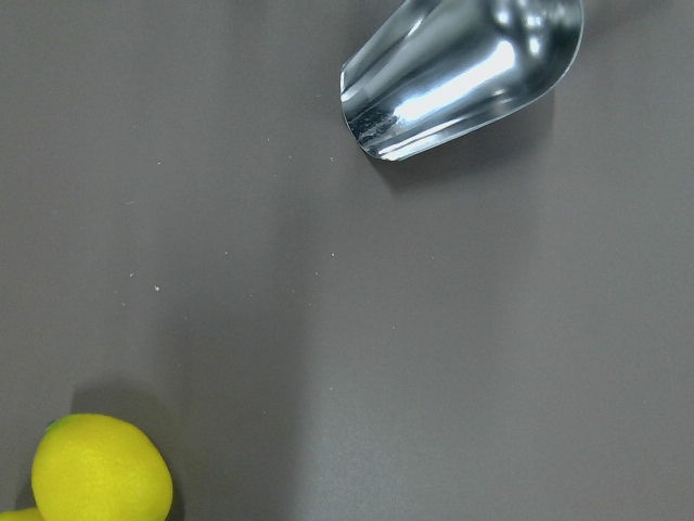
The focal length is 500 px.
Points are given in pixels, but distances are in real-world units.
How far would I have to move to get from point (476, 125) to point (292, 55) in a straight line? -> 13.1 cm.
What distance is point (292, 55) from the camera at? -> 33.4 cm.
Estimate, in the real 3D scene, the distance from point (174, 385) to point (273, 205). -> 13.6 cm.
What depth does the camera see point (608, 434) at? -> 31.9 cm.
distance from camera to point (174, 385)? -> 33.1 cm.
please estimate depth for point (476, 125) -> 30.3 cm.
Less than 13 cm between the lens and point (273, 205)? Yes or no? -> No.
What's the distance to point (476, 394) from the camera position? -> 32.3 cm.
